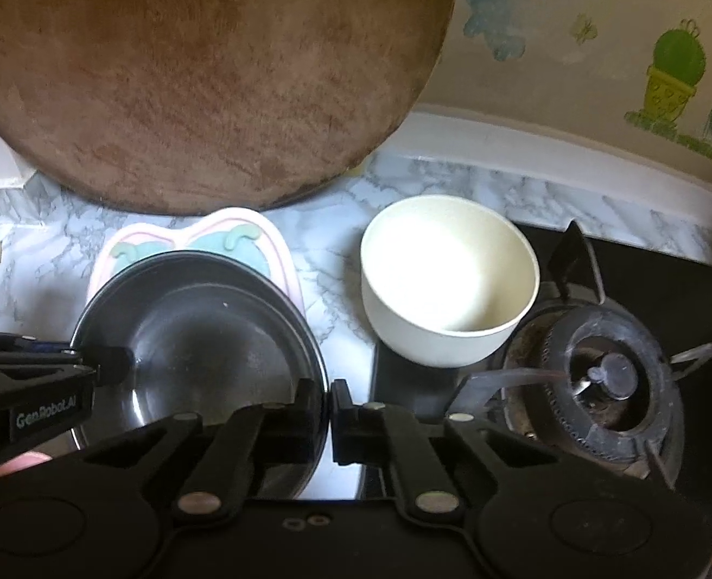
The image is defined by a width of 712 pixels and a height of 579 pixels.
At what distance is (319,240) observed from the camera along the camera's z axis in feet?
1.106

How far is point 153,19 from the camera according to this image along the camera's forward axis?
192 millimetres

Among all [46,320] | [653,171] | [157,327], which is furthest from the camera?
[653,171]

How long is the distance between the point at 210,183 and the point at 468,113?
262mm

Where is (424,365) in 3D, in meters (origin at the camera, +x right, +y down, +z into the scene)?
(0.043, 0.047, 0.246)

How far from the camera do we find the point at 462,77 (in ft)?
1.146

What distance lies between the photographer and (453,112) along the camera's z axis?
0.380 meters

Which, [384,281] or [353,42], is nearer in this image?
[353,42]

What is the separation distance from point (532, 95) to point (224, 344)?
1.222ft

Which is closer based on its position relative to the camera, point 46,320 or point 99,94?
point 99,94

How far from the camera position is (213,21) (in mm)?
200

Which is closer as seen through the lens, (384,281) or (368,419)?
(368,419)

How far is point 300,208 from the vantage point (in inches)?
14.13

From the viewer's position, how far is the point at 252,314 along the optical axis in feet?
0.567

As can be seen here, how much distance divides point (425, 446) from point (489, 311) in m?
0.220

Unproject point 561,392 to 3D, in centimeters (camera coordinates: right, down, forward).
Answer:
(12.3, 6.0, 21.2)

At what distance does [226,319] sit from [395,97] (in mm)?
187

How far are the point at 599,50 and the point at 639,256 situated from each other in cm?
21.3

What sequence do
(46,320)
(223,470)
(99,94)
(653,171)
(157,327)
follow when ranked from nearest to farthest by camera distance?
(223,470) < (157,327) < (99,94) < (46,320) < (653,171)

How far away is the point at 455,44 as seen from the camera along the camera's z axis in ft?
1.058

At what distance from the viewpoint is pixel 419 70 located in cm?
23.7

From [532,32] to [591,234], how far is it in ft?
0.693

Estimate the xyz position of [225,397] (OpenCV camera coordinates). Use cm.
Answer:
(-5.9, 5.0, 17.4)
